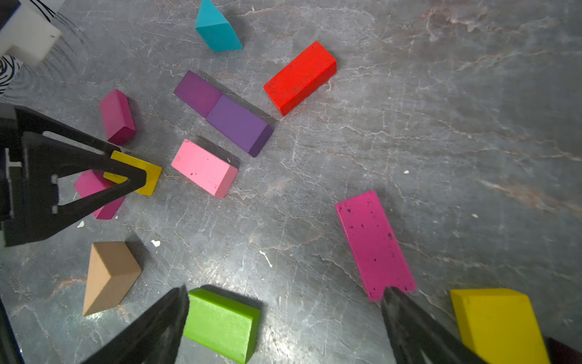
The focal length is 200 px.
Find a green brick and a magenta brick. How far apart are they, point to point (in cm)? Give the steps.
Green brick: pixel (220, 325), depth ≈ 15.1 cm
Magenta brick: pixel (373, 246), depth ≈ 13.1 cm
Gap across the image ≈ 12.0 cm
Depth gap = 15.1 − 13.1 = 2.0 cm
Distance = √(gap across the image² + depth gap²) = √(12.0² + 2.0²) = 12.2 cm
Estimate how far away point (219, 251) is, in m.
0.179
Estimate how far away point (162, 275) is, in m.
0.190
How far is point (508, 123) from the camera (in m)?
0.137
